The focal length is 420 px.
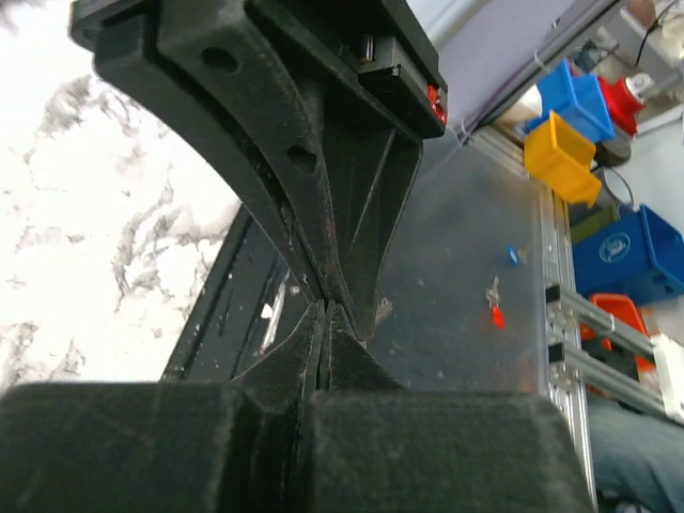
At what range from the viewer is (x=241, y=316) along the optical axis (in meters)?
0.440

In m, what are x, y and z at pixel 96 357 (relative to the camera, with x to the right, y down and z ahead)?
(-0.215, 0.083, 0.360)

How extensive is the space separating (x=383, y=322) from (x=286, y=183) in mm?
423

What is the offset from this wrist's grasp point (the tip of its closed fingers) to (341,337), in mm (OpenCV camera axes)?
(5, 1, -39)

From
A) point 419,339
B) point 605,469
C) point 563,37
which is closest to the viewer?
point 419,339

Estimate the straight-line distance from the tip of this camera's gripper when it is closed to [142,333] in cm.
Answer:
30.2

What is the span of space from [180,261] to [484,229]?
49.8cm

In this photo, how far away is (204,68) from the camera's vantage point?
9.1cm

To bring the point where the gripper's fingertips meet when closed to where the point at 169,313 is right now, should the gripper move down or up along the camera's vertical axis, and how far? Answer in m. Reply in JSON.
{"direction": "down", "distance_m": 0.032}

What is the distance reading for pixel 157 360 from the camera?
38.3cm

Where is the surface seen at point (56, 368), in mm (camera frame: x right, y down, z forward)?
(-239, 88, 343)

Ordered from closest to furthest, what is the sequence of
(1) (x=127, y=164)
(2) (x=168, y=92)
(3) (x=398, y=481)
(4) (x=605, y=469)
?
(3) (x=398, y=481) → (2) (x=168, y=92) → (1) (x=127, y=164) → (4) (x=605, y=469)

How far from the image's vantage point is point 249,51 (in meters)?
0.085

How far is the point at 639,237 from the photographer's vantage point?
1924 millimetres

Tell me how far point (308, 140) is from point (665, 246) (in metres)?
2.503

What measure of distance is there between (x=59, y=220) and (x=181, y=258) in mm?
113

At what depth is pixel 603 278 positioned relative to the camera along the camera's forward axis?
199.1 cm

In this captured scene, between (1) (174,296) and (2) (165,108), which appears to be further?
(1) (174,296)

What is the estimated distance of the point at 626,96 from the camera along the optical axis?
3.760 feet

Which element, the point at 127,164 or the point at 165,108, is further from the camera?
the point at 127,164

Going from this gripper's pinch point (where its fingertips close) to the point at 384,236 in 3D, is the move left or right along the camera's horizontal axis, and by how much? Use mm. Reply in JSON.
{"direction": "right", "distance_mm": 22}

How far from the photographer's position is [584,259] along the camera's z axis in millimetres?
2163

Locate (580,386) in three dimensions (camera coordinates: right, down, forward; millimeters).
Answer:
(382, 202, 671)

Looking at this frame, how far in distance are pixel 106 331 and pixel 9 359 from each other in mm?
70

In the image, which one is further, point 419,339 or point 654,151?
point 654,151

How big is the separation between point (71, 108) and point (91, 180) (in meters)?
0.088

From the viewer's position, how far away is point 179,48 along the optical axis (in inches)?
3.41
